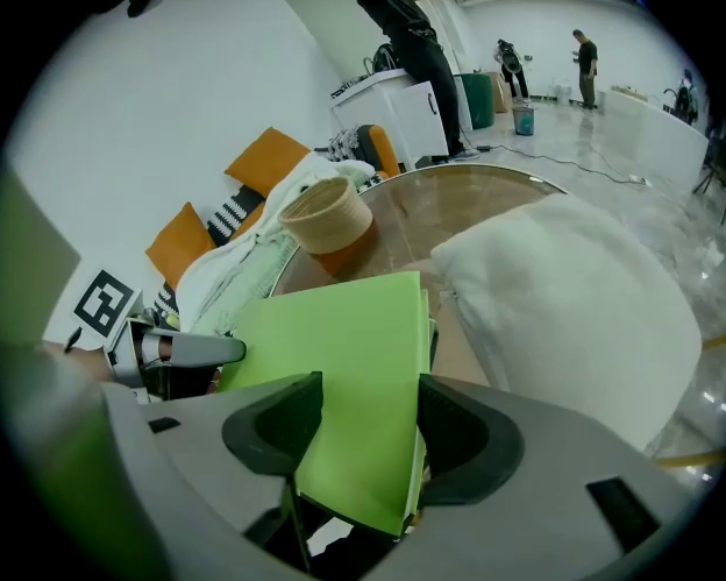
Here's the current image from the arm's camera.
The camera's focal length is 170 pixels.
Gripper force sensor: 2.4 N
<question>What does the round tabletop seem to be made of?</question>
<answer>Tinted glass.</answer>
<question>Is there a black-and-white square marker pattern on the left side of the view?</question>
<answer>Yes, there is a square black-and-white marker on the left.</answer>
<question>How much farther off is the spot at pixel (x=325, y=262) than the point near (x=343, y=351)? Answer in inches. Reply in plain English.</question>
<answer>That's about 9.9 inches.</answer>
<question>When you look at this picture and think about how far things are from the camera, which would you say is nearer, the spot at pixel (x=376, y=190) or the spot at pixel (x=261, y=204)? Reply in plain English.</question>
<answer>The spot at pixel (x=376, y=190).</answer>
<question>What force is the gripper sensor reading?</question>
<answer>The gripper force sensor reads 2.4 N.</answer>
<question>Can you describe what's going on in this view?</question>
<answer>A gripper with dark tips is at a flat, bright green object near a round table, with another gripper-like device to the left. A woven basket and a white cloth-like item are also near the table, and a sofa area with orange cushions sits against the wall. People are standing farther back in the bright white room.</answer>
